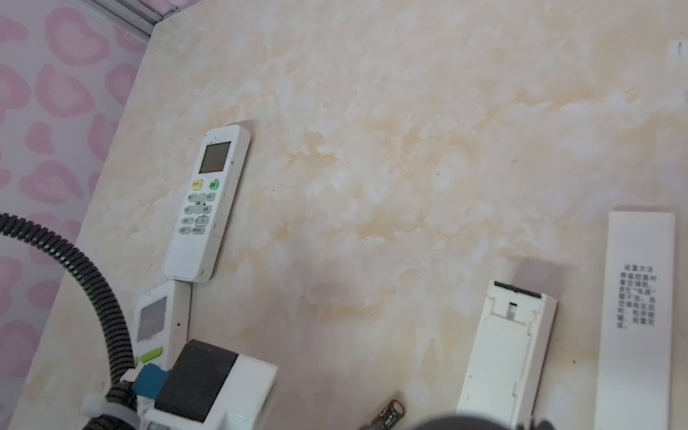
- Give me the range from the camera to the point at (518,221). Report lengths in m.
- 0.225 m
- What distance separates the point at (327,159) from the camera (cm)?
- 35.0 cm
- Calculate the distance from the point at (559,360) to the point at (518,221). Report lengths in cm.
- 7.0 cm
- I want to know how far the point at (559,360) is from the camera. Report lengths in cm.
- 19.1 cm
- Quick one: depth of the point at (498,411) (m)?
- 0.195 m
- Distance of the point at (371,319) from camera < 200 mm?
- No
